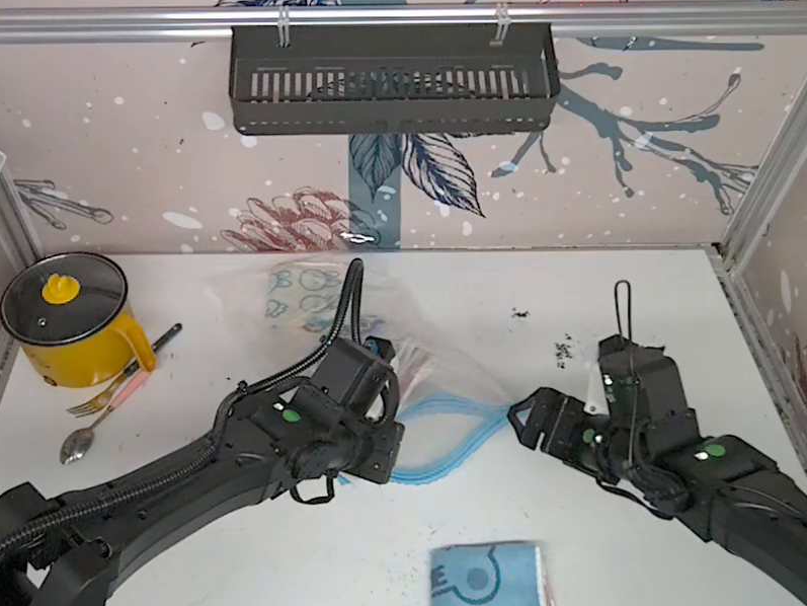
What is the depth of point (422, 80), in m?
1.07
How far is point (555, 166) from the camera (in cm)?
116.2
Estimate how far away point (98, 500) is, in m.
0.49
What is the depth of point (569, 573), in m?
0.89
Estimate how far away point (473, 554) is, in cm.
87.2
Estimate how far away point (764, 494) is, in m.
0.55
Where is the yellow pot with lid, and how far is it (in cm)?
(73, 322), 98.3 cm
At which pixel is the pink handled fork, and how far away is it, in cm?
(85, 428), 101.3 cm
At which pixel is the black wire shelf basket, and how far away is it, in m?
(290, 79), 0.956 m
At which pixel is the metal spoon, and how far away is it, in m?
(77, 444), 1.009 m
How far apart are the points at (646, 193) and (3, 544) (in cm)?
108.8
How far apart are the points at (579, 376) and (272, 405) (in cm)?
61.6
